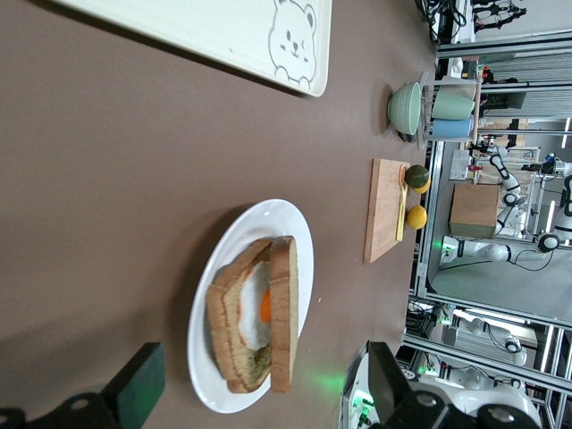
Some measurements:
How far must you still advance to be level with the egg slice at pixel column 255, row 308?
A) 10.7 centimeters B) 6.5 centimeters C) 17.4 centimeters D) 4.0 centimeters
C

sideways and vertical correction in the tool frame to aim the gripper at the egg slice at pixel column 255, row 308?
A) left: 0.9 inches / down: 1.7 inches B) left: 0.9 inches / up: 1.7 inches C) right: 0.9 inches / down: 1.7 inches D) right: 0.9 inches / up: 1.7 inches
A

